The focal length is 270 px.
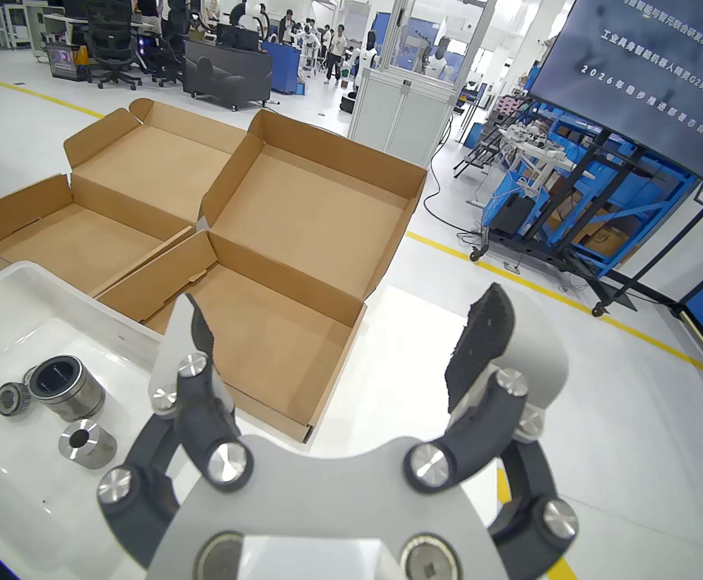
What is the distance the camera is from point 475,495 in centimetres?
33.3

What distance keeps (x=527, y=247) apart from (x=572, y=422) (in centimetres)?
121.0

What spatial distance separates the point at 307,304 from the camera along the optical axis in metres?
0.47

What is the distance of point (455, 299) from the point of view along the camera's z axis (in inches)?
60.27

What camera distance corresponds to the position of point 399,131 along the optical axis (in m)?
2.49

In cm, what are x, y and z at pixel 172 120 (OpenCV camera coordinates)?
(-40.9, -38.8, 56.6)

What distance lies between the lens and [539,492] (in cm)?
6.9

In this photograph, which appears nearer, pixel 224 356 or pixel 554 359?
pixel 554 359

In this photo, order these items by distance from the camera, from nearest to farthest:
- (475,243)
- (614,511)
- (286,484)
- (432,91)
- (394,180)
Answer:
(286,484)
(394,180)
(614,511)
(475,243)
(432,91)

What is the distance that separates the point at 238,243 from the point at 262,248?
42 mm

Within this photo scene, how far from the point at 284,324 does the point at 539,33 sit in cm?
516.1

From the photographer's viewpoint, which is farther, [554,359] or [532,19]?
[532,19]

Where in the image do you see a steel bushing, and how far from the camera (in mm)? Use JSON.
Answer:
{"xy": [87, 443], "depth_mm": 240}

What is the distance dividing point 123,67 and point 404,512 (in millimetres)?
4317

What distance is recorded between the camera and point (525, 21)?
339.9cm

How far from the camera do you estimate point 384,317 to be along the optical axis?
504 mm

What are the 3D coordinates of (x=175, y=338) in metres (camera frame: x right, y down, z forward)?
(-0.061, 0.017, 0.090)

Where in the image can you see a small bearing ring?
[12,398]

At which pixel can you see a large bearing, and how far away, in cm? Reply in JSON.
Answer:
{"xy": [68, 387], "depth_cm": 25.0}

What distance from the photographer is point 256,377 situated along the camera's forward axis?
0.38m
